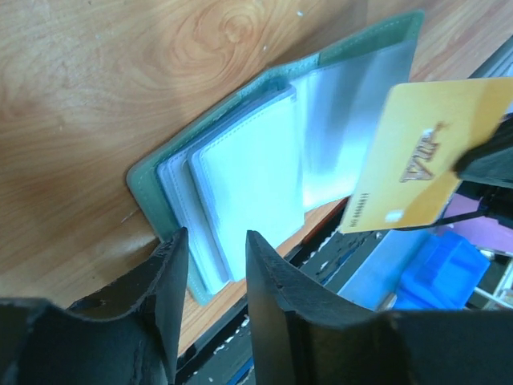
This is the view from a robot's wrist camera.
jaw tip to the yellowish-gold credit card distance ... 0.103 m
